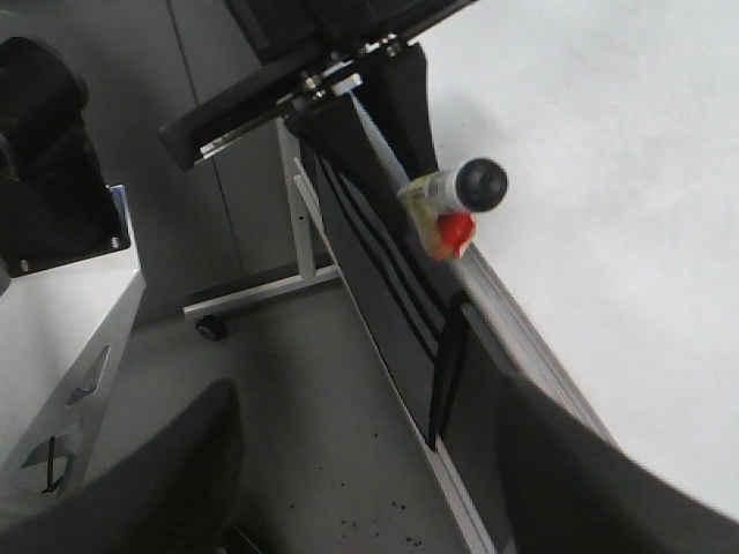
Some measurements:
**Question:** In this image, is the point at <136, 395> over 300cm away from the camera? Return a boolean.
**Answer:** false

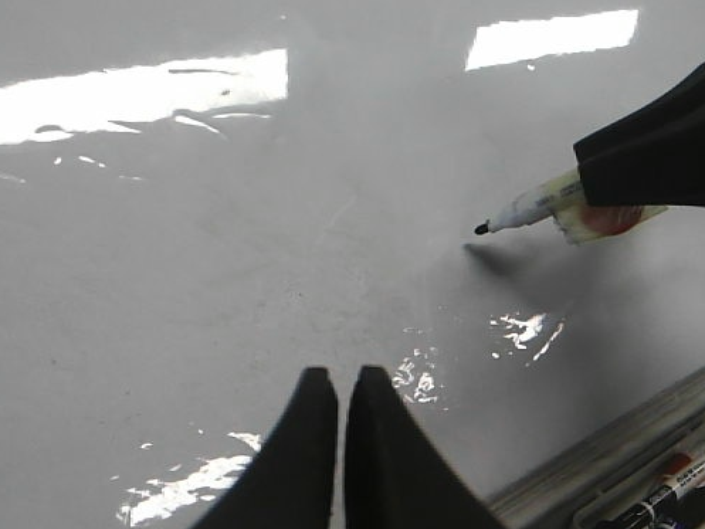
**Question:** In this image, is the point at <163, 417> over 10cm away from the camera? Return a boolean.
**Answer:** true

